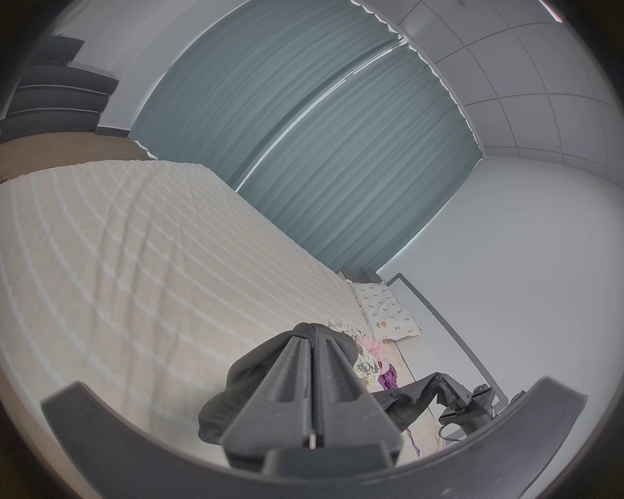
the surface at (414, 170) depth value (m):
1.54
farther from viewpoint the surface at (416, 340) vs the surface at (428, 216):
surface at (428, 216)
further back: the surface at (428, 287) or the surface at (267, 236):
surface at (428, 287)
point-to-point distance the surface at (428, 287)–the surface at (445, 181) (m):
1.32
range to the surface at (445, 181) (m):
1.60
the surface at (281, 321) depth (m):
0.55
